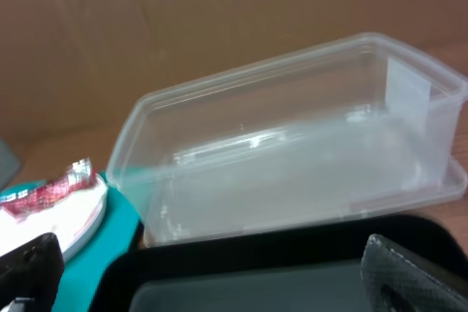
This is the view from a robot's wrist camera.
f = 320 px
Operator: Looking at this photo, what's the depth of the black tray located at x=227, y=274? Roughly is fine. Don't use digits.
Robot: Twenty-eight centimetres.
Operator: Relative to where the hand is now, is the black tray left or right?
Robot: Right.
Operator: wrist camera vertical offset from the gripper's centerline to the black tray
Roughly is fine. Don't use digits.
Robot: Down sixteen centimetres.
